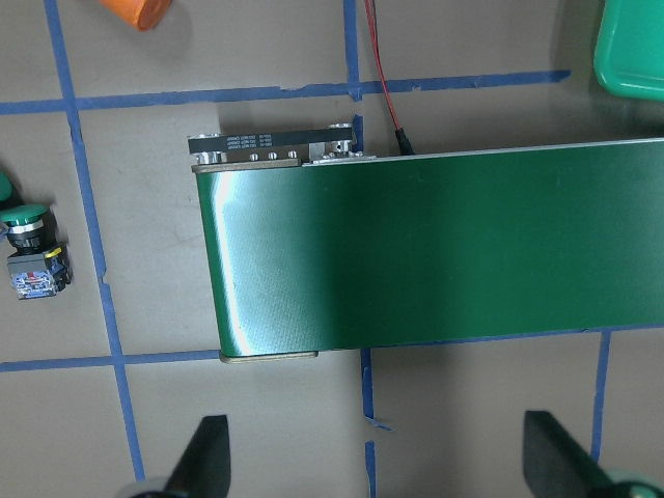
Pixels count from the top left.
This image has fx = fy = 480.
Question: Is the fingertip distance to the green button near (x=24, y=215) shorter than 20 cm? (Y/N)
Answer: N

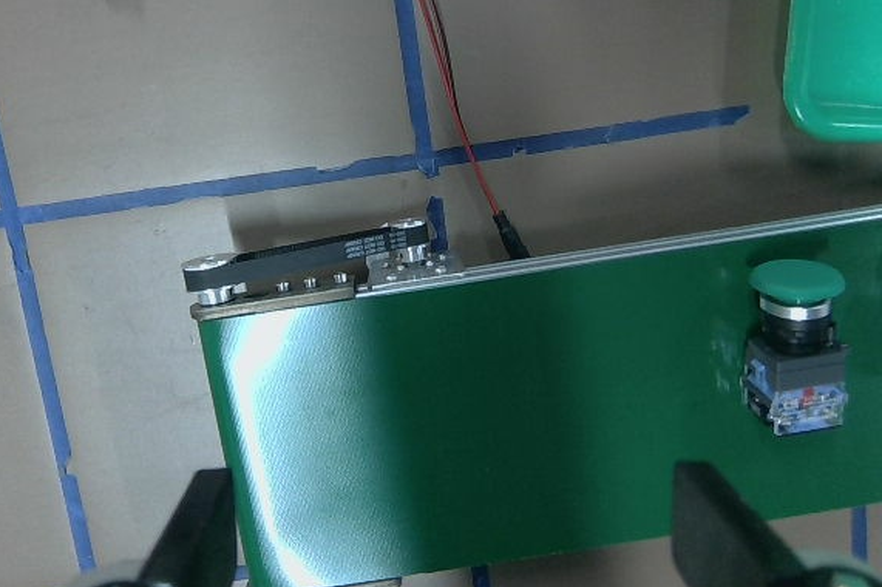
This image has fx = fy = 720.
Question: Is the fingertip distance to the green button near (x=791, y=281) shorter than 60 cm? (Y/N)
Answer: Y

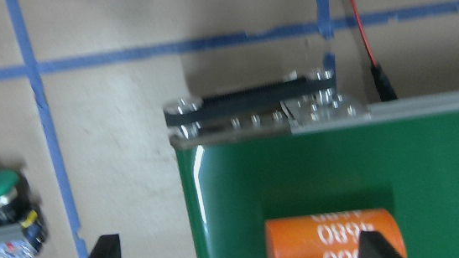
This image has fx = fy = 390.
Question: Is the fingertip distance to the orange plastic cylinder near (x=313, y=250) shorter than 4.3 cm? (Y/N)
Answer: N

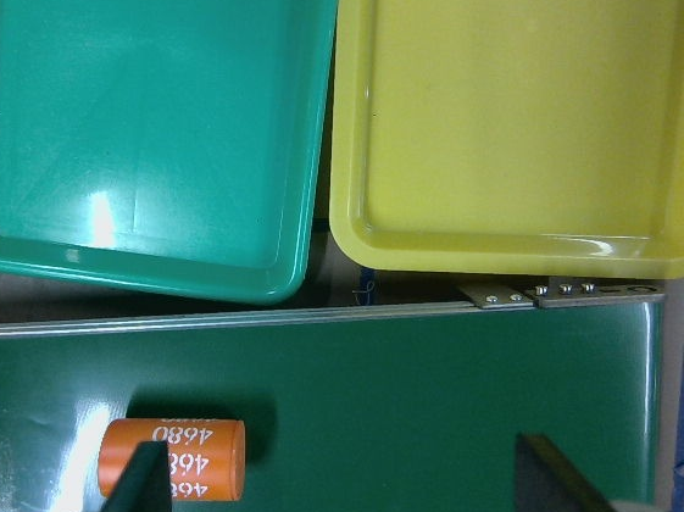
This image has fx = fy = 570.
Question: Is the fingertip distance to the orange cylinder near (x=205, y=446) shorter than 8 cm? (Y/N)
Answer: N

